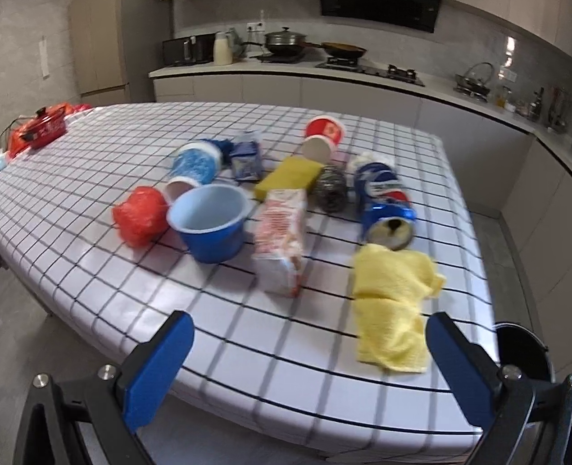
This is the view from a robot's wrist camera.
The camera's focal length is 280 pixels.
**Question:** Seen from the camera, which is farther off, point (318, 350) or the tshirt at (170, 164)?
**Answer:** no tshirt visible

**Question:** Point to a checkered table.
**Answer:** (90, 261)

